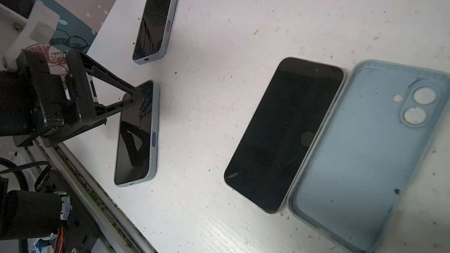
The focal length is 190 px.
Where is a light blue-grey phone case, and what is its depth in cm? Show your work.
Pixel: (371, 144)
Endpoints: (325, 234), (411, 66)
Apparent size = sqrt((411 - 325)**2 + (234 - 66)**2) = 189 px
Actual size ~ 15.5 cm
Distance from the camera = focal length * actual size / apparent size = 190 * 15.5 / 189 = 15.6 cm
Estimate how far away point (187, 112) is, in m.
0.264
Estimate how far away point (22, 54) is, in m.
0.173
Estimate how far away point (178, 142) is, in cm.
25.7
